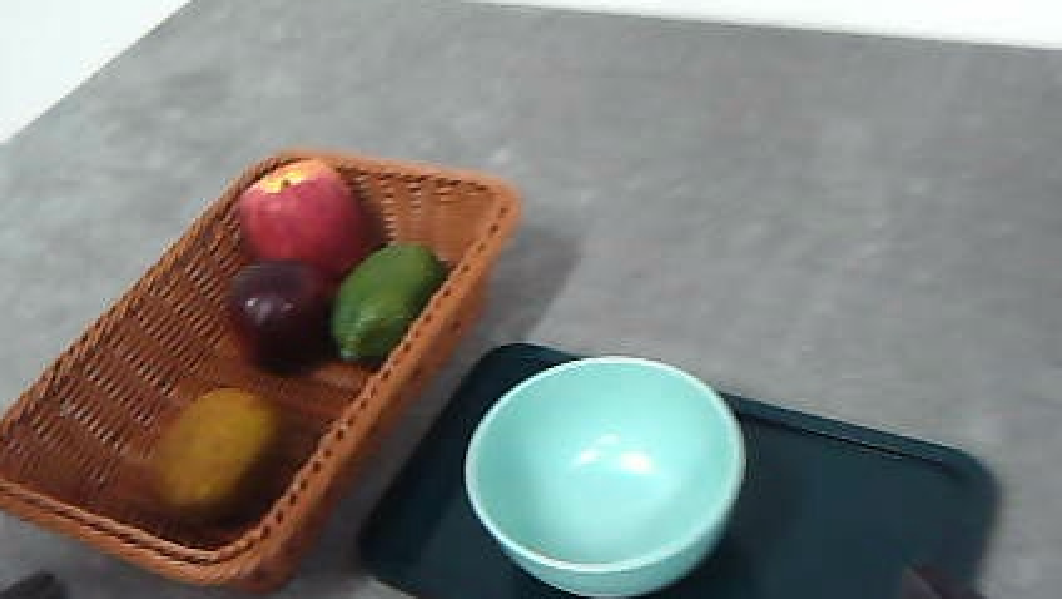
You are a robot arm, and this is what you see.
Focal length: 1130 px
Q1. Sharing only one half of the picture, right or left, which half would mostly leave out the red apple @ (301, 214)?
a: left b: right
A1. b

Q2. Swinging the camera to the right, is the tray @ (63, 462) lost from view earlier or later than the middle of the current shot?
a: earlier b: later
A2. a

